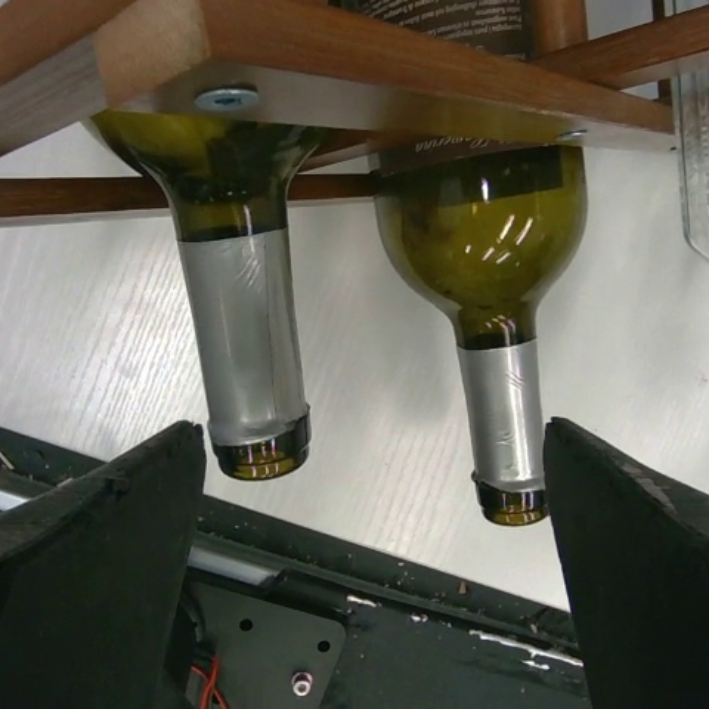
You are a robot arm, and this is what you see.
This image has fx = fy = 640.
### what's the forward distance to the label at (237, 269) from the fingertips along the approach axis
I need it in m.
0.038 meters

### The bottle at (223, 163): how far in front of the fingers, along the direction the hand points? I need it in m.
0.045 meters

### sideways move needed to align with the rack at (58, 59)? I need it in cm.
left 3.7 centimeters

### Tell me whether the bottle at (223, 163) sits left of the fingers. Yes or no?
yes

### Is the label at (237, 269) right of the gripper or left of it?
left

